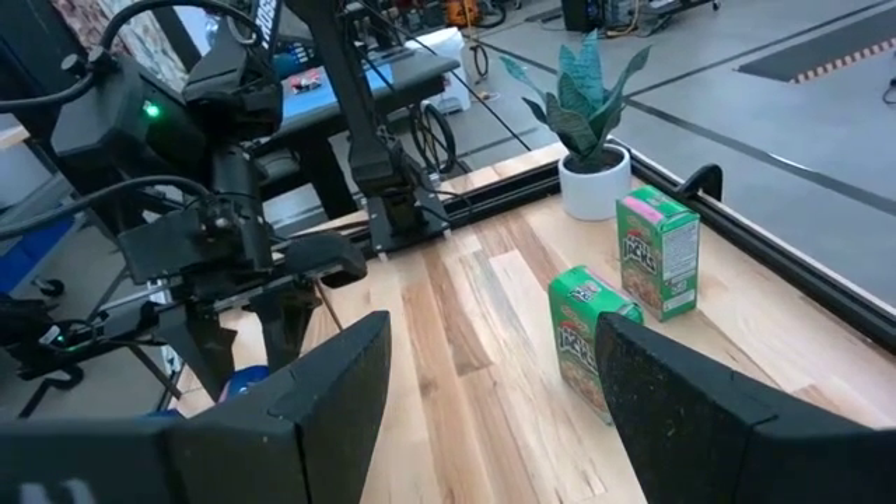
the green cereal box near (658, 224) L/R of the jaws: Right
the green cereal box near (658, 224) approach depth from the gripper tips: 12.0in
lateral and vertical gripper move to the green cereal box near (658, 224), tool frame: Right by 7.0in and down by 2.5in
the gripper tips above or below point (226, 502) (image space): Above
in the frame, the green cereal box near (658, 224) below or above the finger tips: Above
